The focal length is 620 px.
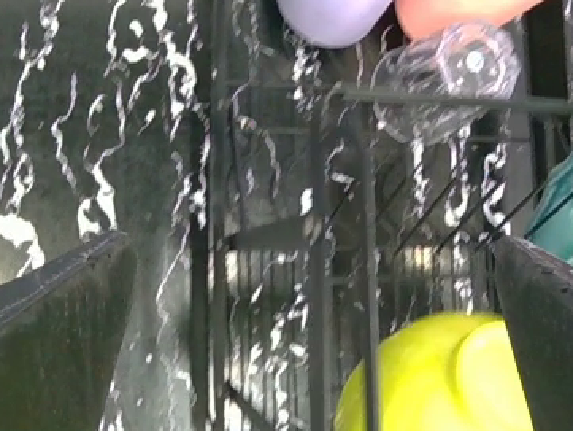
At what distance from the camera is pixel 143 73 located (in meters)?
0.466

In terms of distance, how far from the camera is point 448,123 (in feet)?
1.471

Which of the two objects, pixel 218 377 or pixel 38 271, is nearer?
pixel 38 271

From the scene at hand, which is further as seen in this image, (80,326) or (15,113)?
(15,113)

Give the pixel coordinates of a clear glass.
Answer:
(448, 78)

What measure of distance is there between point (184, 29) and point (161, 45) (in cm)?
2.3

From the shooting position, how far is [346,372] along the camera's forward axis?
494 millimetres

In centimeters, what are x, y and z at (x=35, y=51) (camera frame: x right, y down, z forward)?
(-18.0, -11.8, 44.7)

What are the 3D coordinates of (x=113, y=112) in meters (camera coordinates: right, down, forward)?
(-0.127, -0.076, 0.459)

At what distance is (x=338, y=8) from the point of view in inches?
16.69

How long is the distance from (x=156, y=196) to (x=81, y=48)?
0.398 ft

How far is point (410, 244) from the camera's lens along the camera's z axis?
20.39 inches

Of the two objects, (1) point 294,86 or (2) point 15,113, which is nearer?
(2) point 15,113

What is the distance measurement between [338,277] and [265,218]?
0.075 metres

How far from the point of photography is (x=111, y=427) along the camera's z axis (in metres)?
0.446

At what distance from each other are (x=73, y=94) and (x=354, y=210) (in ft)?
0.760

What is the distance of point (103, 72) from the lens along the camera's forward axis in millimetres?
458

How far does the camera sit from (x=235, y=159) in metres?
0.480
